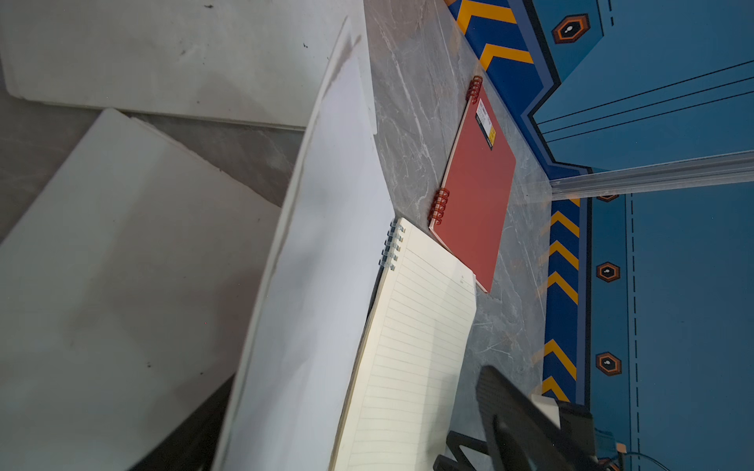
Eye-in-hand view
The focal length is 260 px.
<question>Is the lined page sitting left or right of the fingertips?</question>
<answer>Right.</answer>
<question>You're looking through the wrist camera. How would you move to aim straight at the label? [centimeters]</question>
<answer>Right 18.3cm, then up 4.9cm.</answer>
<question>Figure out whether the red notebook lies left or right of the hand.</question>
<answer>Right.</answer>
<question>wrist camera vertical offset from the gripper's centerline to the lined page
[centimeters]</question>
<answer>Down 18.3cm.</answer>
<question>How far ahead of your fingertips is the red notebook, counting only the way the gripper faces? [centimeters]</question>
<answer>28.5cm.</answer>
